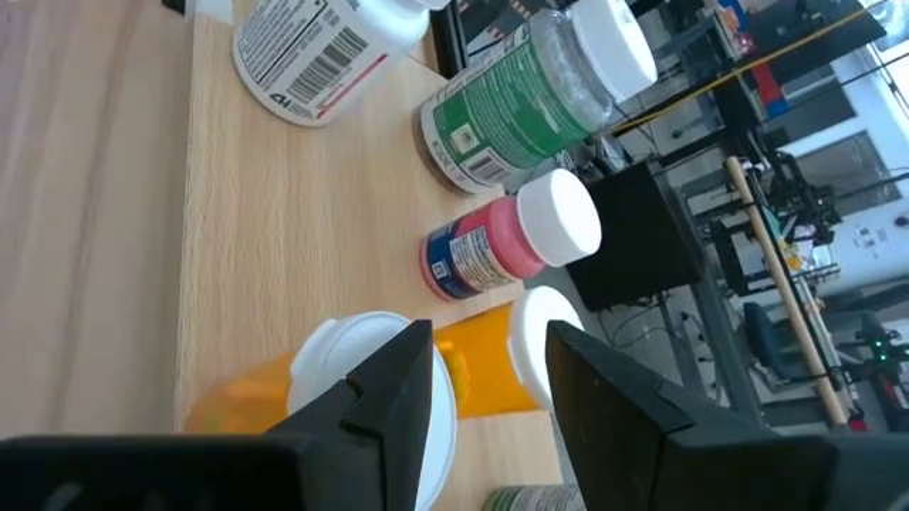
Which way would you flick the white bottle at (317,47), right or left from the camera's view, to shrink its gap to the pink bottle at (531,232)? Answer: right
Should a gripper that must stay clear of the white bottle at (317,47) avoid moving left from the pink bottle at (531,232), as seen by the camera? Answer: yes
